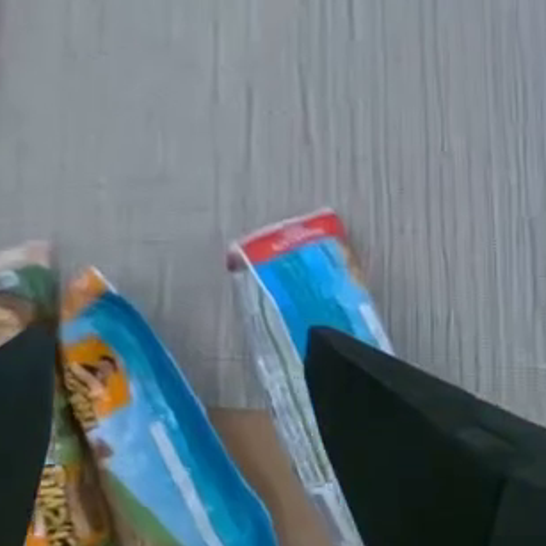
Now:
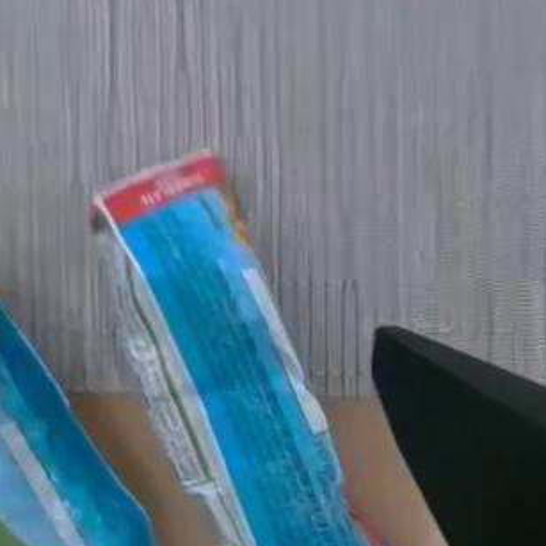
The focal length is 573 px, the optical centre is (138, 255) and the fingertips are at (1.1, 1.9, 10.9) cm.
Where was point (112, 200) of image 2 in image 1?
[248, 245]
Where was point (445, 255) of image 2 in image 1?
[541, 295]
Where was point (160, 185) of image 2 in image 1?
[288, 234]
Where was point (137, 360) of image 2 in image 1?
[267, 377]
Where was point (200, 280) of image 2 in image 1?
[322, 309]
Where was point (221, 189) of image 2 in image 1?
[339, 239]
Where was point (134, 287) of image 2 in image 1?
[266, 315]
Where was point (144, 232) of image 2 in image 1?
[275, 270]
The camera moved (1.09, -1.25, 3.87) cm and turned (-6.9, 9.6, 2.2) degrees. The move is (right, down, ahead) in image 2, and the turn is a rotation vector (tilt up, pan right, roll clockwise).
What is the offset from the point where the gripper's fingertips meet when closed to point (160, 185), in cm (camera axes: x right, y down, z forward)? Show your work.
In image 1: (288, 234)
Lens distortion: small
With the camera's turn undone = (288, 234) rotated by (6.9, -9.6, -2.2) degrees = (188, 162)
Shift in x = 188 - 160 = 28 px
Pixels from centre = 188 - 138 = 50 px
Depth = (focal length × move right - pixels from centre × move ahead) / shift = (573 × 1.09 - 50 × 3.87) / 28 = (624.57 - 193.5) / 28 = 431.07 / 28 = 15.4 cm
Right of the camera = (x - centre x) × depth / focal length = (160 - 138) × 15.4 / 573 = 0.6 cm
Down from the camera = (y - centre y) × depth / focal length = (185 - 255) × 15.4 / 573 = -1.9 cm
From the fingertips = (right, down, depth) - fingertips = (0.6, -1.9, 15.4) - (1.1, 1.9, 10.9) = (-0.5, -3.8, 4.5) cm
Between the fingers? no
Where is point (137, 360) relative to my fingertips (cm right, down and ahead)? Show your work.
In image 1: (267, 377)
Lens distortion: small
With the camera's turn undone = (267, 377) rotated by (6.9, -9.6, -2.2) degrees = (171, 301)
Shift in y = 301 - 360 = -59 px
Pixels from centre = 301 - 255 = 46 px
Depth = (focal length × move down - pixels from centre × move ahead) / shift = (573 × (-1.25) - 46 × 3.87) / (-59) = (-716.25 - 178.02) / (-59) = -894.27 / (-59) = 15.2 cm
Right of the camera = (x - centre x) × depth / focal length = (137 - 138) × 15.2 / 573 = 0.0 cm
Down from the camera = (y - centre y) × depth / focal length = (360 - 255) × 15.2 / 573 = 2.8 cm
From the fingertips = (right, down, depth) - fingertips = (0.0, 2.8, 15.2) - (1.1, 1.9, 10.9) = (-1.1, 0.9, 4.3) cm
Between the fingers? no
